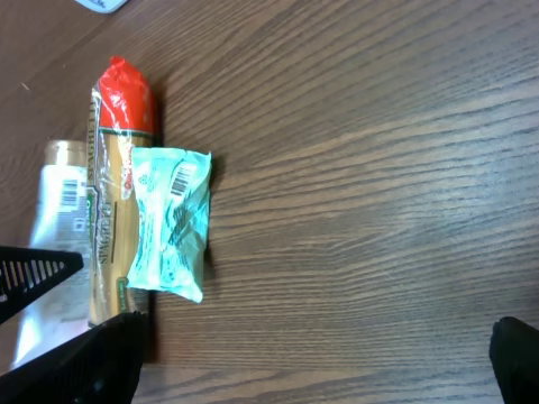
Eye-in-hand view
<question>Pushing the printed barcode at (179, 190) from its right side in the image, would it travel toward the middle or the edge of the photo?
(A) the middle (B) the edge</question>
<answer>(B)</answer>
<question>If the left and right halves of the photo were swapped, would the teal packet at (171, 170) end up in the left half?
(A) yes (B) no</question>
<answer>(B)</answer>
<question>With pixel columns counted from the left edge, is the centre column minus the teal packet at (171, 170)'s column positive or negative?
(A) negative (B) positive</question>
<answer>(B)</answer>
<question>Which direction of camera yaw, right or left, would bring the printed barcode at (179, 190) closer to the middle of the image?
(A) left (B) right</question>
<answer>(A)</answer>
